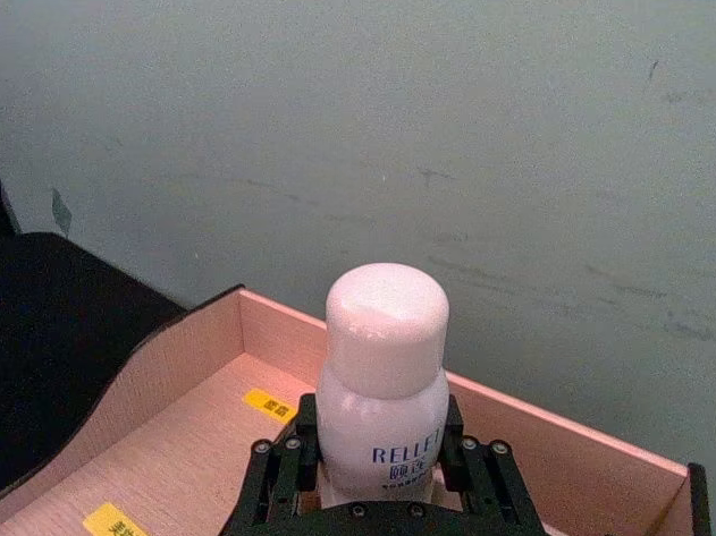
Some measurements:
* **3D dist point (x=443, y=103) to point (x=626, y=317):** 0.16 m
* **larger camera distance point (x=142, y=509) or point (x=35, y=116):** Point (x=35, y=116)
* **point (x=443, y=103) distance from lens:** 0.26 m
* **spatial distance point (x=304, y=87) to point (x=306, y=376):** 0.20 m
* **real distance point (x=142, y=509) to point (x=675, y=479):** 0.25 m
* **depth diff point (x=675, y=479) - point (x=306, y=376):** -0.11 m
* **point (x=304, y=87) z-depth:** 0.32 m
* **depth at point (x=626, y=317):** 0.25 m
